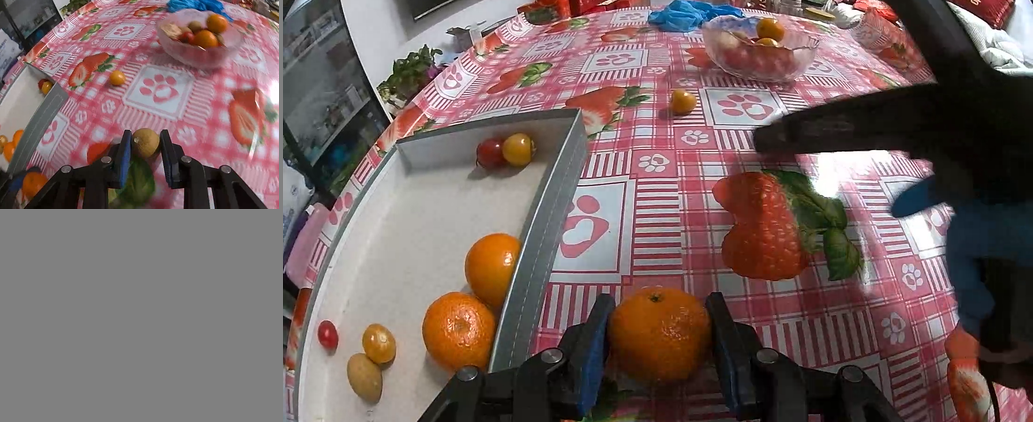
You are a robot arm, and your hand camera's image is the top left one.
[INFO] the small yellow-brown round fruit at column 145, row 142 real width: 0.8 inches
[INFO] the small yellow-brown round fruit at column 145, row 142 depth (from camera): 4.0 inches
